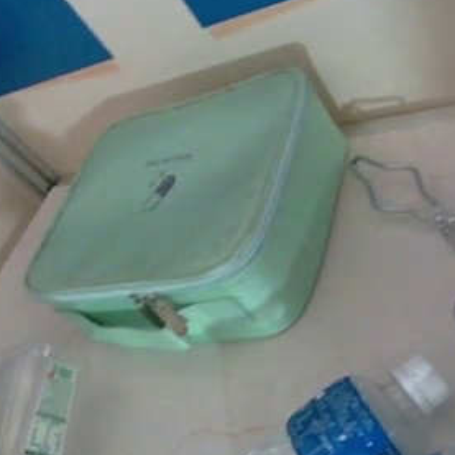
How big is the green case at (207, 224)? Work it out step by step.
Actual span ≈ 28.2 cm
Edge pixels: (27, 284), (341, 181)
Span in pixels = sqrt((341 - 27)^2 + (284 - 181)^2) = 330 px
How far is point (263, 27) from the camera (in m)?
0.585
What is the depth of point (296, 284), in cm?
48.4
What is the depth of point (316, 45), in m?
0.582
